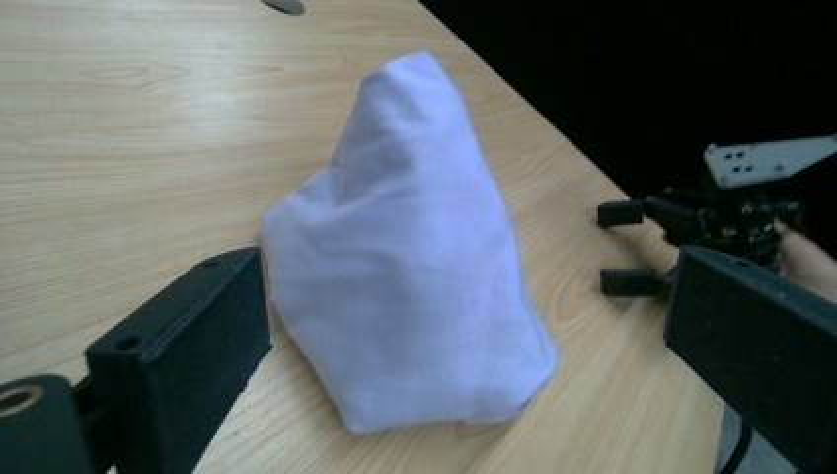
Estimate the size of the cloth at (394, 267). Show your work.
Actual size ≈ 13.1 cm
Edges: (341, 137), (457, 420)
Size in pixels = √((457 − 341)² + (420 − 137)²) = 306 px
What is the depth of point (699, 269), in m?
0.083
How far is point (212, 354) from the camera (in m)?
0.072
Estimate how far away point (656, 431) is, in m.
0.273
